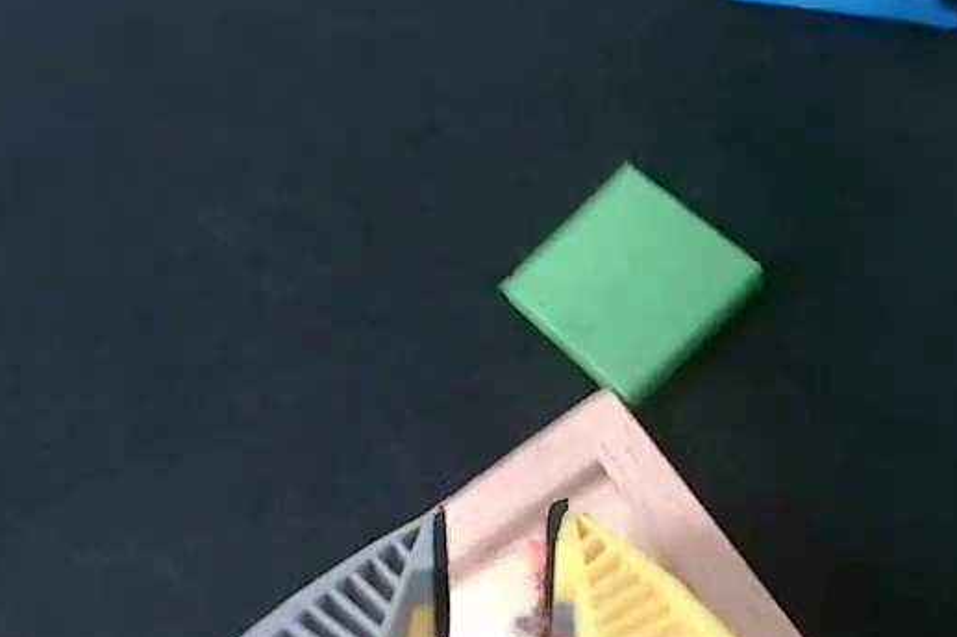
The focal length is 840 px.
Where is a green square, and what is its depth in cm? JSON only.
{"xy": [633, 282], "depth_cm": 15.7}
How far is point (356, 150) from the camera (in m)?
0.185
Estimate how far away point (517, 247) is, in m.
0.170
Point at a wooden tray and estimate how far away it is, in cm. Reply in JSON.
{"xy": [667, 500], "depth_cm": 14.8}
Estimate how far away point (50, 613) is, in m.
0.173
